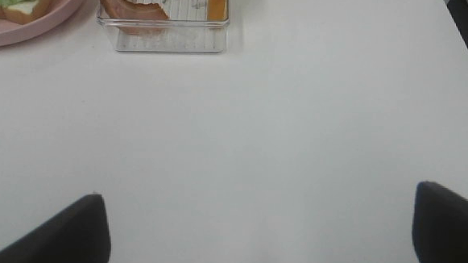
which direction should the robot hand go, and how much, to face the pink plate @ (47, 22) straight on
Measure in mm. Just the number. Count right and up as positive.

[-212, 6]

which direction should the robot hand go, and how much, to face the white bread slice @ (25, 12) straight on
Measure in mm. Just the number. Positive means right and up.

[-238, 16]

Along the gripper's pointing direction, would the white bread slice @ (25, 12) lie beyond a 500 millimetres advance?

No

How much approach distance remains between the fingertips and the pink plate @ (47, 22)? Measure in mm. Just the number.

336

